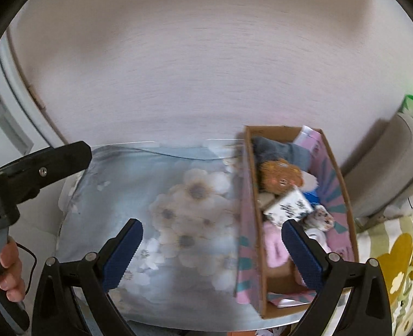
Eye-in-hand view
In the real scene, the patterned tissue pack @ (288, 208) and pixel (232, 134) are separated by 205 mm, point to point.
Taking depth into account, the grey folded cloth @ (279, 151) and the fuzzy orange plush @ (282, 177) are 59 mm apart.
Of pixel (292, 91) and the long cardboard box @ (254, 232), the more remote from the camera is pixel (292, 91).
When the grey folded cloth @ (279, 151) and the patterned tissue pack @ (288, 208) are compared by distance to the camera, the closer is the patterned tissue pack.
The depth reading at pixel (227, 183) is 342 mm.
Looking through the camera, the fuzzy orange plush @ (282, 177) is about 229 mm away.
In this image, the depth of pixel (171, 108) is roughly 309 mm.
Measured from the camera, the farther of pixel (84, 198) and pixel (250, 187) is pixel (84, 198).
